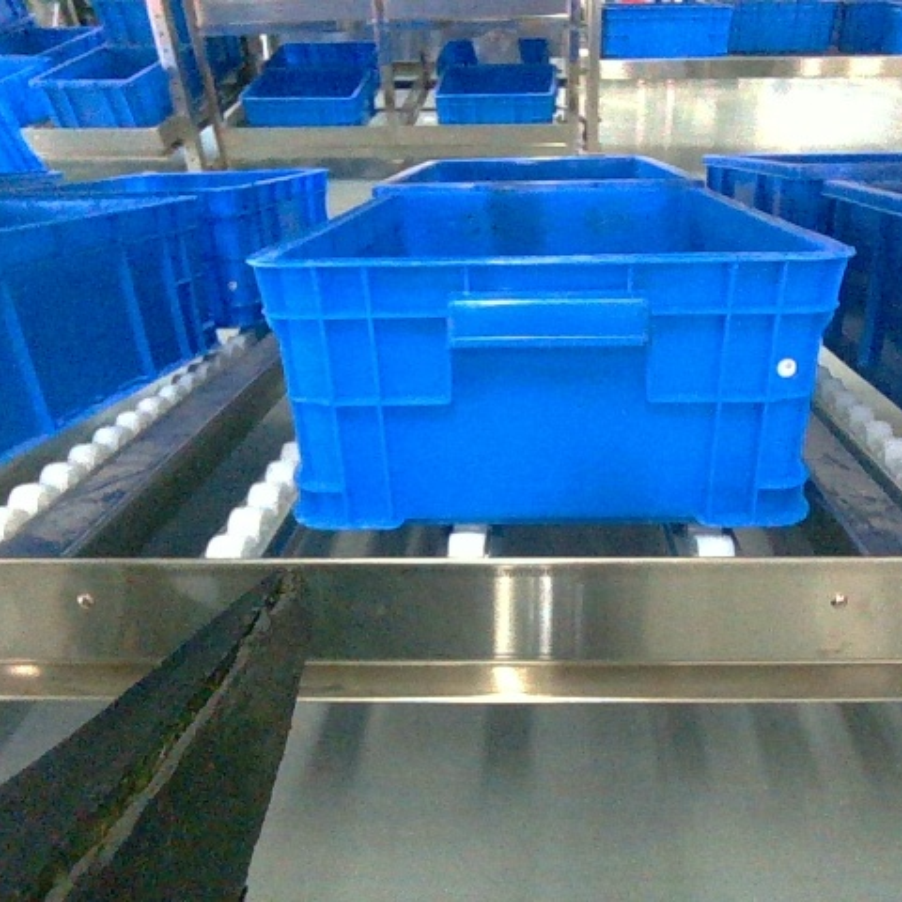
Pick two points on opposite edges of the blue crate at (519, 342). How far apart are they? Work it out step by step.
Physical size ≈ 29.4 cm
Edges: (279, 345), (822, 339)
Apparent size = √((822 − 279)² + (345 − 339)²) = 543 px
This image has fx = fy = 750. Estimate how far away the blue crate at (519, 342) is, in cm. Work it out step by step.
Depth = focal length × physical size ÷ apparent size = 750 × 29.4 ÷ 543 = 40.6 cm
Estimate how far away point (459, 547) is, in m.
0.446
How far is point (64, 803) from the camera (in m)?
0.063
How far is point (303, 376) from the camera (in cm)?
41.3
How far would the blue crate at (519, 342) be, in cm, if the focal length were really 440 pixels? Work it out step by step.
Depth = focal length × physical size ÷ apparent size = 440 × 29.4 ÷ 543 = 23.8 cm
